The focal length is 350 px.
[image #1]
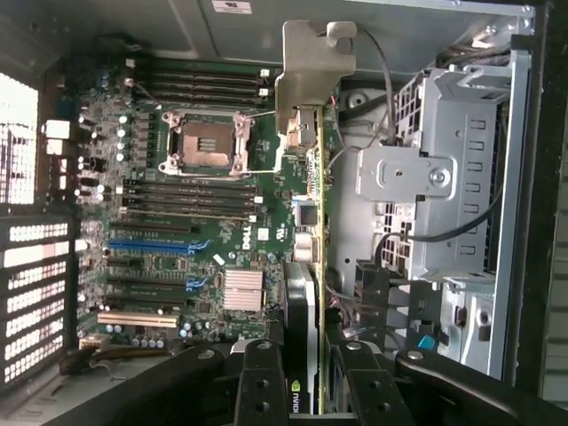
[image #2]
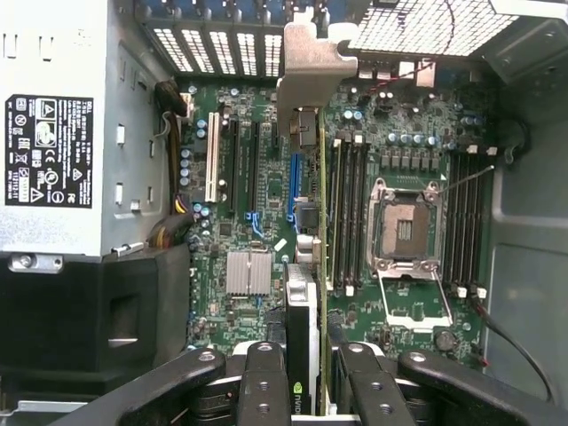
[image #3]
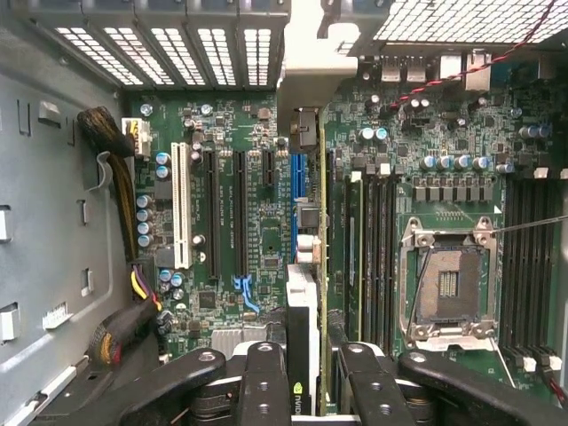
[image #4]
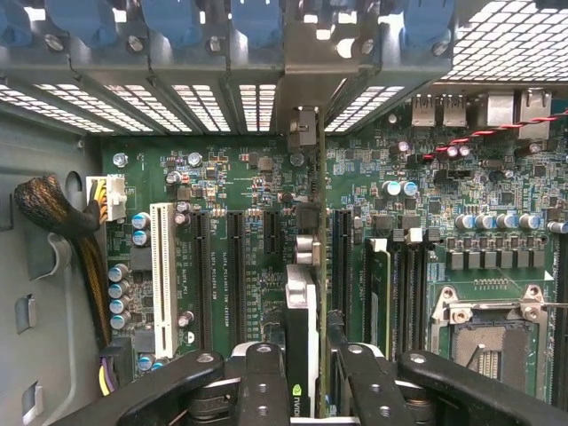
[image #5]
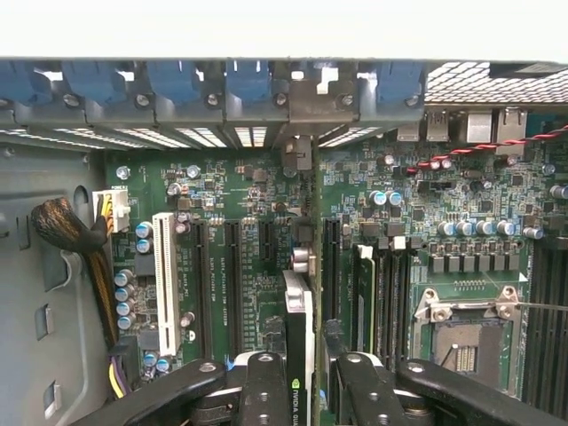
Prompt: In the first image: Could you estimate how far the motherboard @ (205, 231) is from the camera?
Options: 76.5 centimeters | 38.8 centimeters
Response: 38.8 centimeters

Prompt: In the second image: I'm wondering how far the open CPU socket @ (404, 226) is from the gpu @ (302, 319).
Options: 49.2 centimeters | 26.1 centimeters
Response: 26.1 centimeters

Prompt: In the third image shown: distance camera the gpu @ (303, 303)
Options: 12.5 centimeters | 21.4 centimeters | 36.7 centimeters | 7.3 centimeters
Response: 12.5 centimeters

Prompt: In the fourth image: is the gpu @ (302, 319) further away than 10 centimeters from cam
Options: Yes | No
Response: Yes

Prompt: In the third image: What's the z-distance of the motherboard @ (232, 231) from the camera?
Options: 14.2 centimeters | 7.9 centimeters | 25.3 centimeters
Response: 25.3 centimeters

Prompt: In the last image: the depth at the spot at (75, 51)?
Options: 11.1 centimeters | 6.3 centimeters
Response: 6.3 centimeters

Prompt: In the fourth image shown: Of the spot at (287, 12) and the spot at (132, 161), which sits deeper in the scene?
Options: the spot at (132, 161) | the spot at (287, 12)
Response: the spot at (132, 161)

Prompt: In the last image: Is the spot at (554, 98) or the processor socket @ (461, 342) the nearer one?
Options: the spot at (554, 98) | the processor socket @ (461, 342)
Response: the spot at (554, 98)

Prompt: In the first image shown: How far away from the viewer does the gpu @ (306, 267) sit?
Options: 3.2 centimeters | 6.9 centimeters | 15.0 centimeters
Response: 15.0 centimeters

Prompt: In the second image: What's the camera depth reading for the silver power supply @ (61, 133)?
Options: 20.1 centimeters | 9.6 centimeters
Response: 20.1 centimeters

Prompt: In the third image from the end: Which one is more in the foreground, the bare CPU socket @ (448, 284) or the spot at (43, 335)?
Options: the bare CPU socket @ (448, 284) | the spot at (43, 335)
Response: the spot at (43, 335)

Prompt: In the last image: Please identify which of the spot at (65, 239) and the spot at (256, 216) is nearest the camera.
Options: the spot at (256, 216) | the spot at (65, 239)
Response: the spot at (65, 239)

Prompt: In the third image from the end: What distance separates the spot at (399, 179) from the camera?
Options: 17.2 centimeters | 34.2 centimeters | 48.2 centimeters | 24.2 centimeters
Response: 24.2 centimeters

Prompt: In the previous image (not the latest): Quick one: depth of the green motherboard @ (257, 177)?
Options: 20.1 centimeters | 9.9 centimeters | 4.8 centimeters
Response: 20.1 centimeters

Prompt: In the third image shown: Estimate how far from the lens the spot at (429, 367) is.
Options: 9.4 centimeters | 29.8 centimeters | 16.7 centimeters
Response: 9.4 centimeters

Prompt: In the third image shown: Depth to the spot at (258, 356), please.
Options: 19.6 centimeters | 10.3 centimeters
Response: 10.3 centimeters

